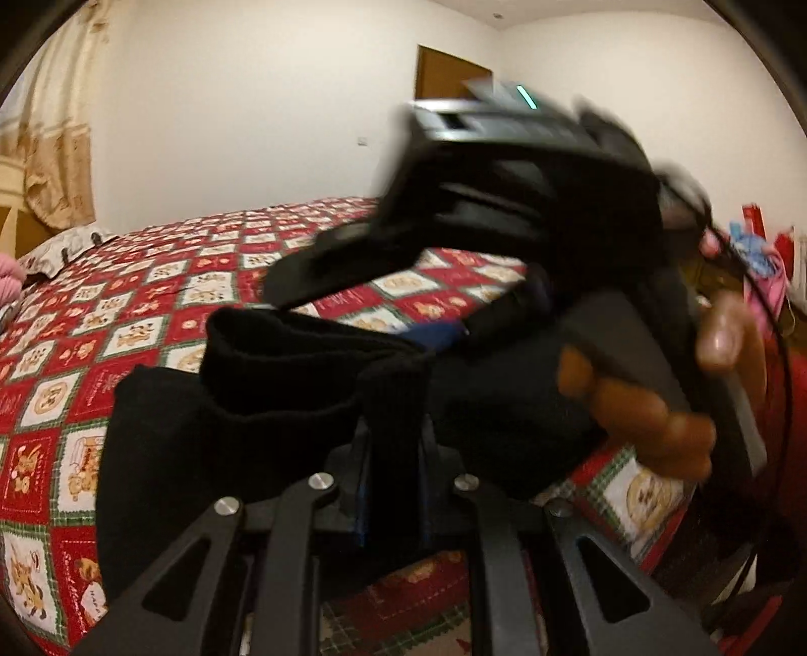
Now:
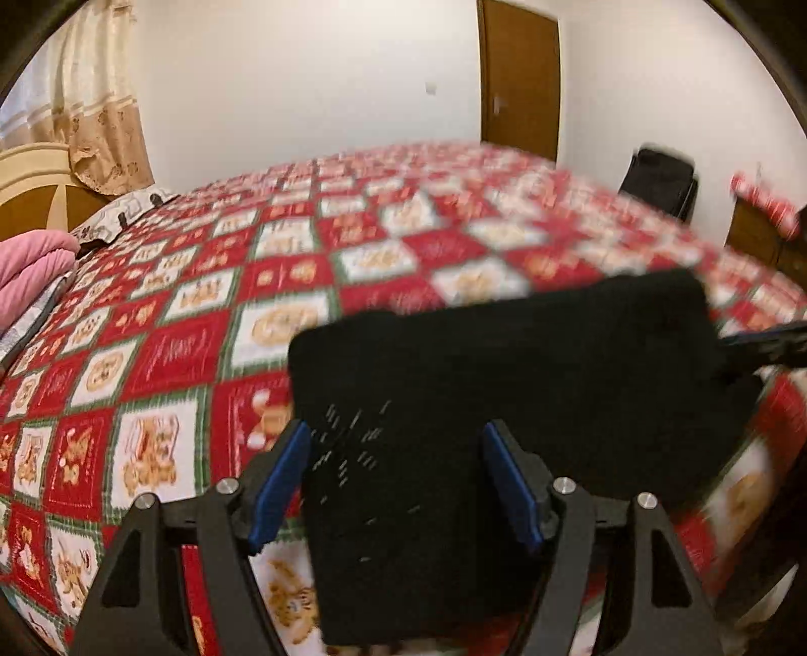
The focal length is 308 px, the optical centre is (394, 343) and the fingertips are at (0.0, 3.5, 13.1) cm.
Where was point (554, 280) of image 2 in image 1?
[438, 320]
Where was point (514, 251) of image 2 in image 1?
[407, 297]
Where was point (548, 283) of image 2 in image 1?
[430, 323]
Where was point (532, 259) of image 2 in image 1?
[424, 303]
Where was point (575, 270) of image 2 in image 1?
[462, 309]
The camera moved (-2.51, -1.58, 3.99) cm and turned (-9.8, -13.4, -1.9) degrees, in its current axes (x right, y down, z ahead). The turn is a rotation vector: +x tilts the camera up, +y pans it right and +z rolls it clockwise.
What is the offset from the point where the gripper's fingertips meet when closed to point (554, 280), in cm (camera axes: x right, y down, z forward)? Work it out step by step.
Match in image 1: (438, 320)
Lens distortion: too large to triangulate
Depth ≈ 25.4 cm
Right of the camera ≈ 14.9 cm
Down from the camera ≈ -5.8 cm
From the fingertips = (right, down, depth) − fingertips = (14.9, -5.8, 25.4) − (0.0, 3.5, 13.1) = (14.9, -9.3, 12.3) cm
Would the fingertips close on that exact spot? no
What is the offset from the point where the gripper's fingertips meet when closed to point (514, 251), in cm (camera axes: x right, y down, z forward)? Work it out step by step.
Match in image 1: (407, 297)
Lens distortion: too large to triangulate
Depth ≈ 30.8 cm
Right of the camera ≈ 13.1 cm
Down from the camera ≈ -10.0 cm
From the fingertips = (right, down, depth) − fingertips = (13.1, -10.0, 30.8) − (0.0, 3.5, 13.1) = (13.1, -13.5, 17.7) cm
Would the fingertips close on that exact spot? no
